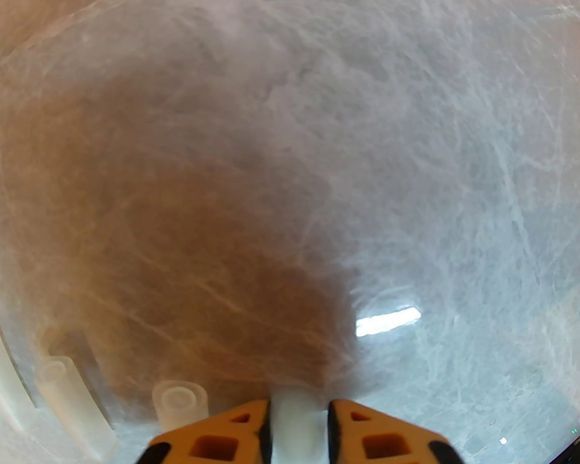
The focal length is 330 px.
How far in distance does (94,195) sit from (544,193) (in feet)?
0.443

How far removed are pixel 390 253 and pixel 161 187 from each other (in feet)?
0.187

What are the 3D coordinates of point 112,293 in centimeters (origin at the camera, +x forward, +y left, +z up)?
(7.1, 4.4, -1.5)

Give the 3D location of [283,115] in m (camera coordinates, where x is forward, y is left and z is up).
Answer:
(0.066, 0.001, 0.025)

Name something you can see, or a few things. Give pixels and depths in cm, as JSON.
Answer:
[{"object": "pale cap", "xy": [298, 433], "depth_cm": 9.4}]

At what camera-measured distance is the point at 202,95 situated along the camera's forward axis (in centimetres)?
6.2

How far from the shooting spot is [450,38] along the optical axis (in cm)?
6.6

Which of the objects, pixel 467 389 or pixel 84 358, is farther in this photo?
pixel 467 389

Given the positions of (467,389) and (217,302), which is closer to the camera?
(217,302)

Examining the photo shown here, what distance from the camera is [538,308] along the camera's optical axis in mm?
100

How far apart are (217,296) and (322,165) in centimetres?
3.9

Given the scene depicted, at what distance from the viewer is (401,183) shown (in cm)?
7.5

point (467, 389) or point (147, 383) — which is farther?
point (467, 389)

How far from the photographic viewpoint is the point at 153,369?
0.079 meters

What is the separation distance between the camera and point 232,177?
6.8 centimetres

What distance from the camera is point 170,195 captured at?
6.7cm

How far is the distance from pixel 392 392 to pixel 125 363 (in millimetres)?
85

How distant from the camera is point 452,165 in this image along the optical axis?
7.6 centimetres
